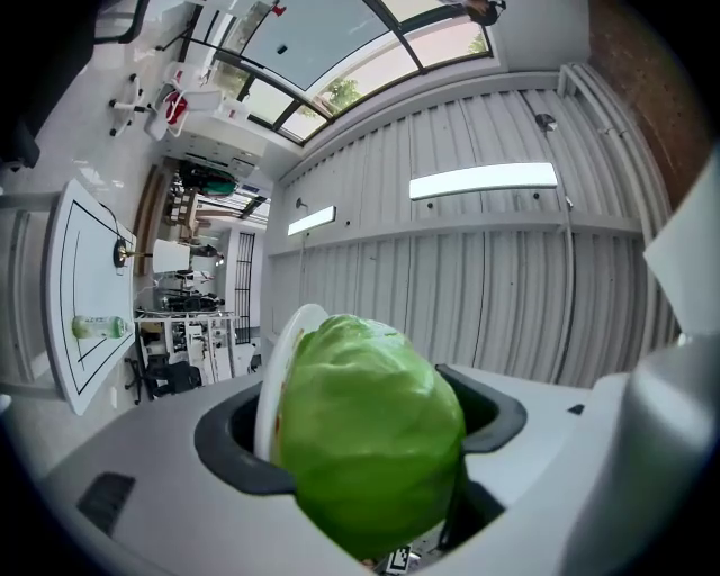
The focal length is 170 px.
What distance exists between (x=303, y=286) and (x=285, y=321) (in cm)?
105.8

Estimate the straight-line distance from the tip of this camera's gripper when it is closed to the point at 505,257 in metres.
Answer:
1.673

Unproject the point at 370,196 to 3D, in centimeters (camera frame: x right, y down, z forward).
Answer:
(10.7, -123.0, 212.7)

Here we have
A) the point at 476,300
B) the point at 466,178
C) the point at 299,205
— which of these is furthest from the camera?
the point at 299,205

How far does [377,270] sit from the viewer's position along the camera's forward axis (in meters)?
2.032

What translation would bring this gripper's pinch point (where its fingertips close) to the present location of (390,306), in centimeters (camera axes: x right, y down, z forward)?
(31.2, 16.4, 179.5)

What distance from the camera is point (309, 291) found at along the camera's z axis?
2.884 metres

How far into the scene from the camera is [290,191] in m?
3.624

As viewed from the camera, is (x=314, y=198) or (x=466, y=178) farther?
(x=314, y=198)

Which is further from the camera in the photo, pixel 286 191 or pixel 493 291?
pixel 286 191

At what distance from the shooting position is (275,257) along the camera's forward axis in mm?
3744

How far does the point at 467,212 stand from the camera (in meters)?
1.398

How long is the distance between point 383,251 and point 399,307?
69.1 centimetres

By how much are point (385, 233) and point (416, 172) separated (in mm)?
866

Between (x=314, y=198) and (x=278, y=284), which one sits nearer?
(x=314, y=198)

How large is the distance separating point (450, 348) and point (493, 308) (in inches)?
21.13

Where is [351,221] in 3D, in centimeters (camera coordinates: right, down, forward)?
(-15.9, -94.8, 232.4)

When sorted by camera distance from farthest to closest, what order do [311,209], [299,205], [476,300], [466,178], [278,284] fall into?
1. [278,284]
2. [311,209]
3. [299,205]
4. [476,300]
5. [466,178]

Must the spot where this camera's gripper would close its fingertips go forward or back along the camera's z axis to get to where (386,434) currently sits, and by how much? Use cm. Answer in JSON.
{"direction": "back", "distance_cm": 4.5}

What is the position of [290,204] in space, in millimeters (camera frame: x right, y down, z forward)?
(-1675, -1945, 3560)

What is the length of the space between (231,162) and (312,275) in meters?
2.706

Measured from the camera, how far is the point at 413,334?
5.660ft

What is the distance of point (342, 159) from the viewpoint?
2.525 meters

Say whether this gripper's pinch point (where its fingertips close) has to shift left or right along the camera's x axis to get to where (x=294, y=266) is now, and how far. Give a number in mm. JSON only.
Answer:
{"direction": "left", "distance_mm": 1383}

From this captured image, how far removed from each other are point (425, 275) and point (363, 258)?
0.839 metres

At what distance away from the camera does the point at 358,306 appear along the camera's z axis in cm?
220.6

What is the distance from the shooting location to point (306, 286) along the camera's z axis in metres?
2.954
